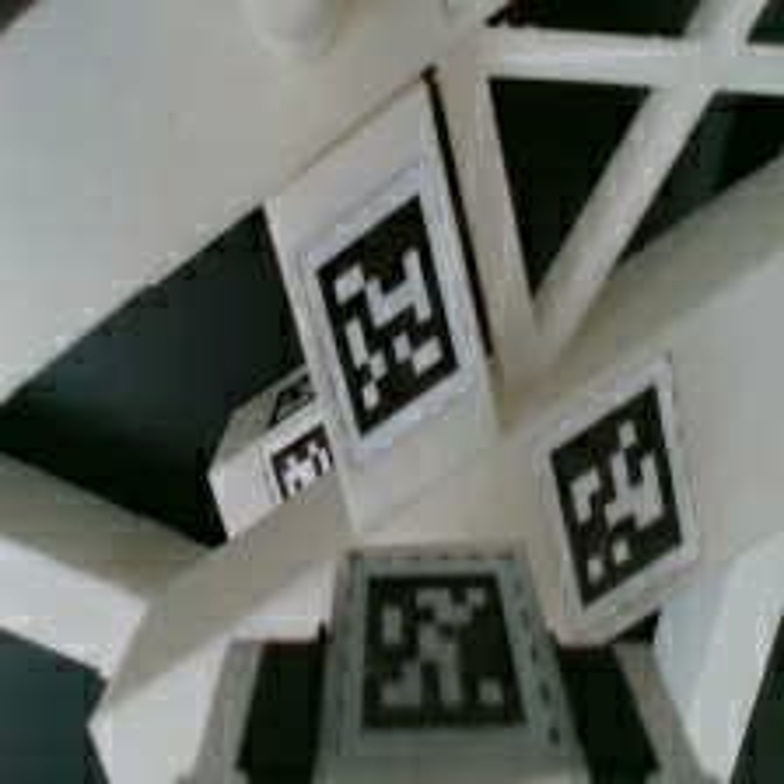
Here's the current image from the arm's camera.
How far away does the small tagged white chair block at [369, 246] sit from the point where this was shot, in metres? about 0.096 meters
Tell me the width of the small tagged white chair block at [369, 246] in the real world. (in metres) about 0.030 meters
Find the distance between the black-and-white square tag at [614, 474] and the small tagged white chair block at [369, 246]. (in metres) about 0.050 meters
Test: the black-and-white square tag at [614, 474] width greater than 0.01 meters? Answer yes or no. yes
the depth at the black-and-white square tag at [614, 474], in metres? about 0.102 meters
